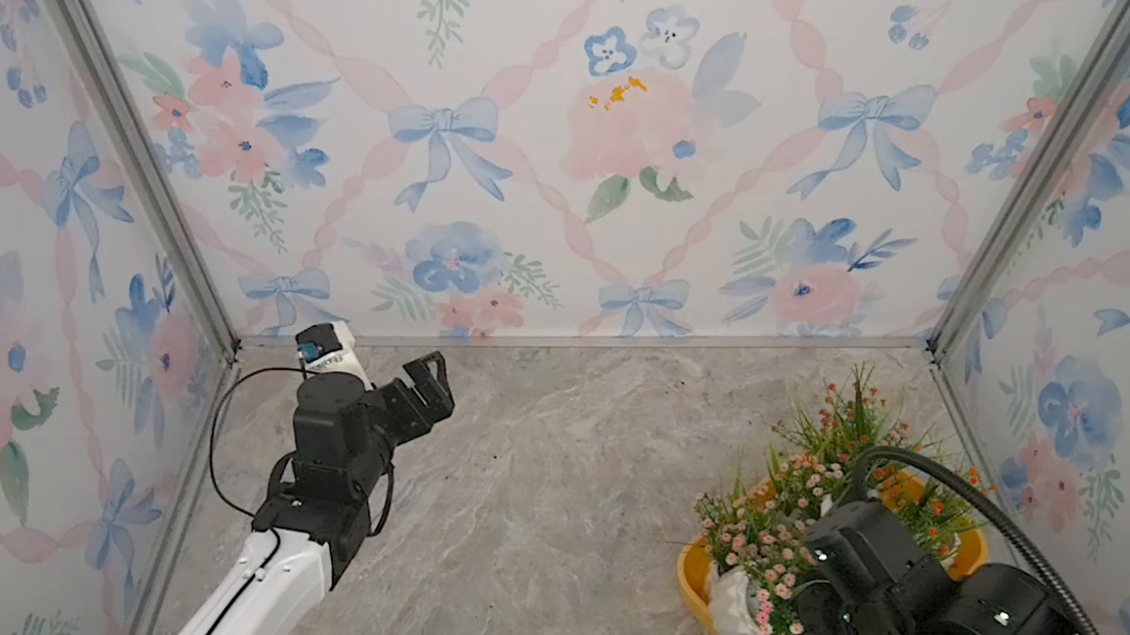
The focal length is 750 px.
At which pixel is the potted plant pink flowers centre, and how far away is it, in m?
(774, 505), 0.839 m
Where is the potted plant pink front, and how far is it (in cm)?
(750, 588), 72.8 cm
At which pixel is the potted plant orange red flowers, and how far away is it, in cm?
(942, 522), 87.4 cm
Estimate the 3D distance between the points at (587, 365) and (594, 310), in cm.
9.5
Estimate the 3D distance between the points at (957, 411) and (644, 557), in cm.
59.9
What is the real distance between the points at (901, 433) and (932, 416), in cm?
26.4
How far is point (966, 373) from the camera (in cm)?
122.2
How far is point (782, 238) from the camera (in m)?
1.115
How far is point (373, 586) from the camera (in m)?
0.958
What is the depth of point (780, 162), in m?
1.019
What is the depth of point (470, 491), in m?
1.047
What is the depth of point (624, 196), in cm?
106.1
